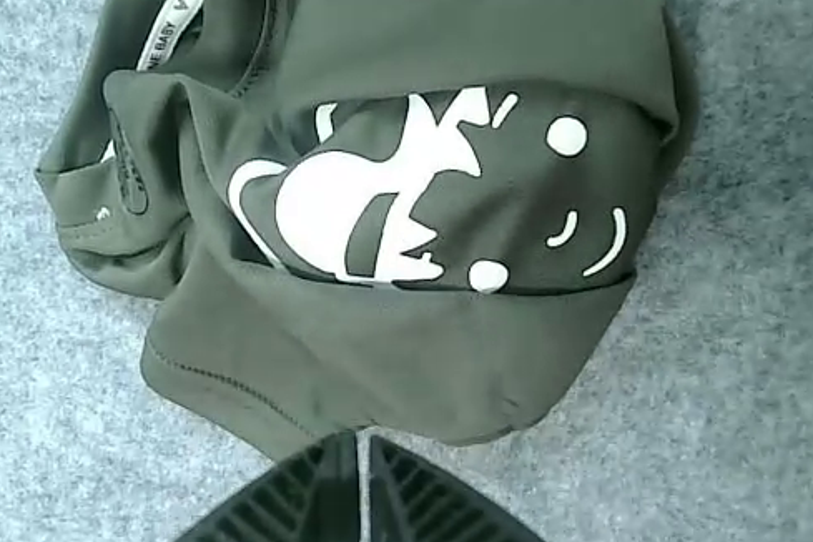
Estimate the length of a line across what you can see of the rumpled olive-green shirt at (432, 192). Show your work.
Physical size ≈ 18.9 cm
Opposite edges: (44, 192), (660, 192)
Apparent size = 660 − 44 = 616 px
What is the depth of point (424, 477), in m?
0.12
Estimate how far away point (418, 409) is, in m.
0.22
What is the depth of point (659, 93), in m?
0.19
